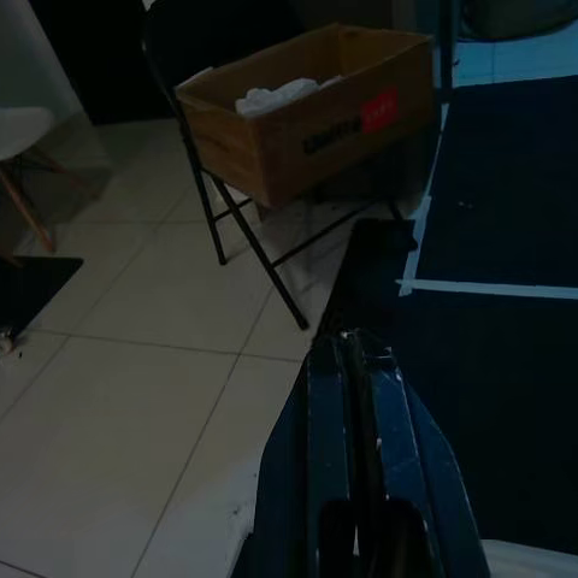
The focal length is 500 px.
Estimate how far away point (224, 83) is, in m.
1.05
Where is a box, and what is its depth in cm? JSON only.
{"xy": [282, 151], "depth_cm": 86.5}
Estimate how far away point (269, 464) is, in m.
0.07
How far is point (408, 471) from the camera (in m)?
0.07
